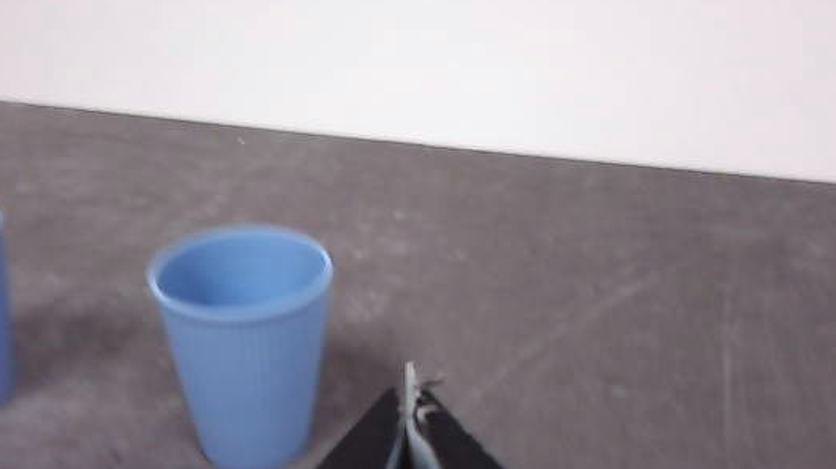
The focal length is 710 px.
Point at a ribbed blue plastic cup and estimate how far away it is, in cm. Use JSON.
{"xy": [240, 290], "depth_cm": 37.9}
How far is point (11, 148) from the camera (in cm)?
72.4
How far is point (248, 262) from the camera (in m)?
0.370
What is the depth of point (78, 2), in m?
0.789
